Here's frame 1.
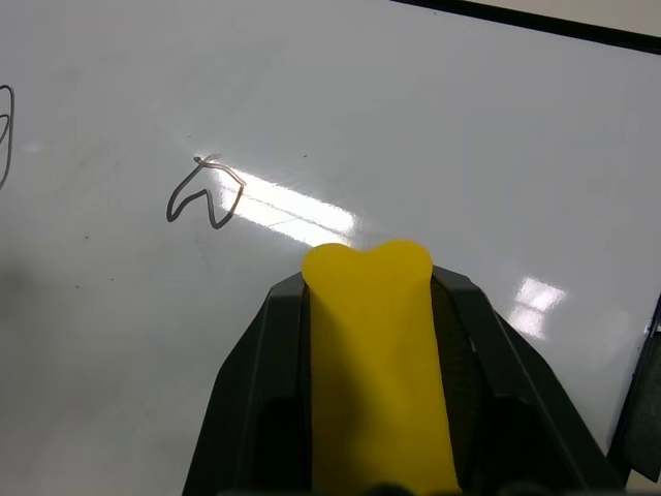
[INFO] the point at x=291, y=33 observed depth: 14.1 centimeters
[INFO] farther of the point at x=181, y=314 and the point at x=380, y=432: The point at x=181, y=314
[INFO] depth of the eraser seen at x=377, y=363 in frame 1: 8.5 centimeters
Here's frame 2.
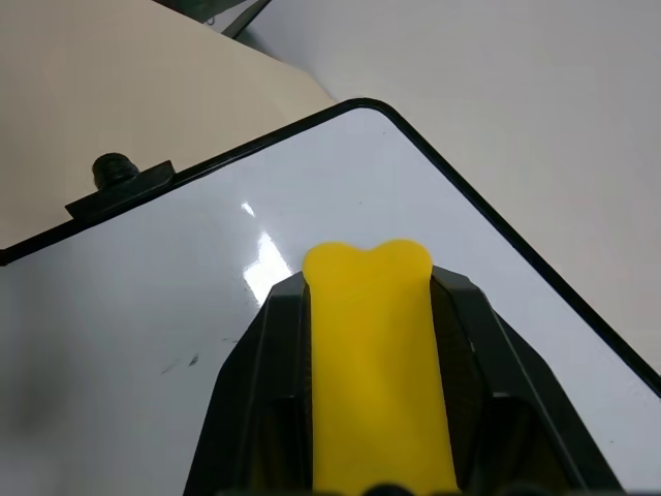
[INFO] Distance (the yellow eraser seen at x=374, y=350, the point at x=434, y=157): 7.0 centimeters
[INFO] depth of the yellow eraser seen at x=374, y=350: 8.8 centimeters
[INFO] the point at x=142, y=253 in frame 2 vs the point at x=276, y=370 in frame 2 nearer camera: The point at x=276, y=370 in frame 2
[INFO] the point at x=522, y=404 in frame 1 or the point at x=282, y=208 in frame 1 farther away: The point at x=282, y=208 in frame 1
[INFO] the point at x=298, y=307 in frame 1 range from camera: 7.9 centimeters
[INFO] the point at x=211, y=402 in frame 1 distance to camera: 6.4 centimeters
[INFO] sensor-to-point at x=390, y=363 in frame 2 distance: 8.6 centimeters
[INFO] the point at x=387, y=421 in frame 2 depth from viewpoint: 8.0 centimeters
